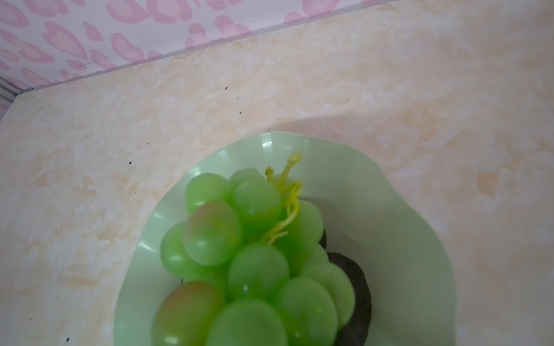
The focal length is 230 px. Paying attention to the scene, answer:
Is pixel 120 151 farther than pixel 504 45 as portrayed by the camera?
Yes

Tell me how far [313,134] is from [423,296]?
0.170 metres

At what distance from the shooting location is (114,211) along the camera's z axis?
0.986ft

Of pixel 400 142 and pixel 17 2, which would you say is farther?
pixel 17 2

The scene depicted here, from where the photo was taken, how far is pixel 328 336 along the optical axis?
65mm

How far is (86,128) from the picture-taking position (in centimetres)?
39.7

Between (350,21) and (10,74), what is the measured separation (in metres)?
0.770

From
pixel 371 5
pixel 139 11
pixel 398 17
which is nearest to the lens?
pixel 398 17

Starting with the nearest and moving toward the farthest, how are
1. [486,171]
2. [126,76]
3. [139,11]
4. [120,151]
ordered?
[486,171], [120,151], [139,11], [126,76]

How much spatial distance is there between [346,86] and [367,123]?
5.5cm

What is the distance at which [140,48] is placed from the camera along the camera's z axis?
444 millimetres

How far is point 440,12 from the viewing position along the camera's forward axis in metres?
0.268

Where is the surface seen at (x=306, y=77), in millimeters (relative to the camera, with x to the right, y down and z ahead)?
(37, -114, 290)

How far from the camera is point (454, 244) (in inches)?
7.02

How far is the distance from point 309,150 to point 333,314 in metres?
0.126

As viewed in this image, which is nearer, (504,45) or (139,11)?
(504,45)

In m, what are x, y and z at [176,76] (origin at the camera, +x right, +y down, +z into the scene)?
(-0.167, -0.150, 0.377)

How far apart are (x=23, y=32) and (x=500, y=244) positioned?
30.27 inches

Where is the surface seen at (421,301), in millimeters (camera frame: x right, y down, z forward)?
(80, 67, 128)

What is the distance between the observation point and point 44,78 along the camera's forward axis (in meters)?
0.539

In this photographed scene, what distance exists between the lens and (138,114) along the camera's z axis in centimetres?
36.7

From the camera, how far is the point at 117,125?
1.226 ft

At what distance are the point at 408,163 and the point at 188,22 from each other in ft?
1.314
